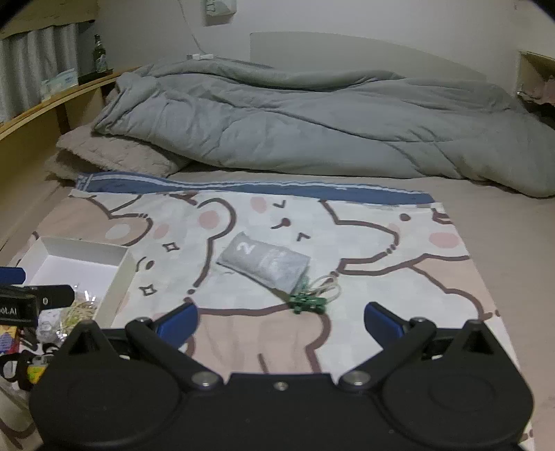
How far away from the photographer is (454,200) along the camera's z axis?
57.9cm

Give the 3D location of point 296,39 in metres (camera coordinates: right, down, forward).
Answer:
(0.055, -0.858, 0.856)

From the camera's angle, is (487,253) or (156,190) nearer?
(487,253)

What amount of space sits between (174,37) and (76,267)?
1110mm

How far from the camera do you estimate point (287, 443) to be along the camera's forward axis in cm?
3.7

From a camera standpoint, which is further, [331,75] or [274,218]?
[331,75]

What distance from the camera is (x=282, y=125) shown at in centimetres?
65.8

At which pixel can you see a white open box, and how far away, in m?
(120, 274), 0.354 m

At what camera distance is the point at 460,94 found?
28.60 inches

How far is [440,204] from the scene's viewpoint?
1.630ft

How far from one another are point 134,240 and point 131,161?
277mm

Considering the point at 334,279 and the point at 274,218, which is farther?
the point at 274,218

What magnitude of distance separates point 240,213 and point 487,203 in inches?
26.80

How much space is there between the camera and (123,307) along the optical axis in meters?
0.34

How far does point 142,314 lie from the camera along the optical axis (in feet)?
1.10

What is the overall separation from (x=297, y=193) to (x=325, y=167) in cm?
16.8

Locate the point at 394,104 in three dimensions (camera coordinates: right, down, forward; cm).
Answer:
(35.6, -43.6, 68.8)

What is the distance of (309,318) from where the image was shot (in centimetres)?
34.0

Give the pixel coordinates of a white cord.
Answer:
(331, 278)
